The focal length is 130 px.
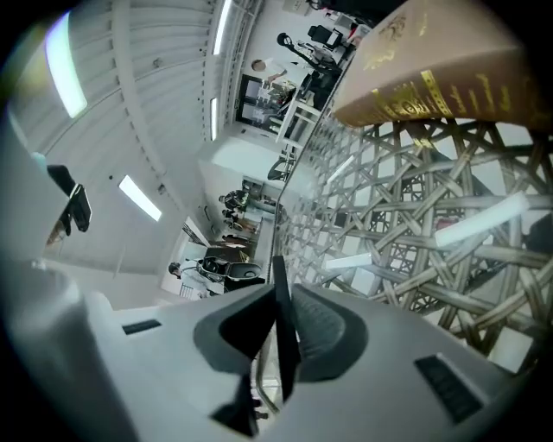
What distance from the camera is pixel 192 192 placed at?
3.683 m

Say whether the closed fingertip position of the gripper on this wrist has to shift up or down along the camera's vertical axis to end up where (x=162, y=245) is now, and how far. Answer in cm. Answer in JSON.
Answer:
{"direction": "down", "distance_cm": 63.7}

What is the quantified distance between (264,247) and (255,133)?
164.64 inches

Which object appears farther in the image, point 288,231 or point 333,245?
point 288,231

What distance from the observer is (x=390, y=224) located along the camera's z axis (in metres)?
0.093

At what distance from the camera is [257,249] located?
3751 mm

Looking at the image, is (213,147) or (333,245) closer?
(333,245)

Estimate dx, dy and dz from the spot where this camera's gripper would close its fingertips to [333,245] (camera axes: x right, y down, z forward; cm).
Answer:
(7.3, -2.0, 5.3)

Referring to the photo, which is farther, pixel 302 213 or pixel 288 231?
pixel 288 231

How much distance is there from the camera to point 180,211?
3287mm

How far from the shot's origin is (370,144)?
0.437ft

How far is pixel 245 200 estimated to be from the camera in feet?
9.712

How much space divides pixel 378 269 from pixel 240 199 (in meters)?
3.088

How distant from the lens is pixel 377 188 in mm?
116

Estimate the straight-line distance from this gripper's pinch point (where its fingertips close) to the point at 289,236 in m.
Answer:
0.216

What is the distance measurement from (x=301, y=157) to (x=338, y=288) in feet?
1.347

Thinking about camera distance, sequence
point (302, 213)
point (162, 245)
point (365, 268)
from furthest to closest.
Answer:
point (162, 245), point (302, 213), point (365, 268)

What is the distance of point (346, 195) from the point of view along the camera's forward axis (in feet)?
0.534

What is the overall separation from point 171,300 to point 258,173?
165.27 inches

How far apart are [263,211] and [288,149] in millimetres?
2657

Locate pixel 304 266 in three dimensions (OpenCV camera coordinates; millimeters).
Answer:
(38, 77, 209)

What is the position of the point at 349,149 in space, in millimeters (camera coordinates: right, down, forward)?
(106, -110, 177)

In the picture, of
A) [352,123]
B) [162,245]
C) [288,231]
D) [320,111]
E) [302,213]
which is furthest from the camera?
[162,245]

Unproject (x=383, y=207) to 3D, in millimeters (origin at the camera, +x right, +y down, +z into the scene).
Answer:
(95, -12, 104)

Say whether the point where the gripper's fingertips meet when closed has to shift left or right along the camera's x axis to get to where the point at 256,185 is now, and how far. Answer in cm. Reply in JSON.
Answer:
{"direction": "left", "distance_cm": 74.3}

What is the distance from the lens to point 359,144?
0.155 m

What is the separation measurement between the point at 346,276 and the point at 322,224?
93 mm
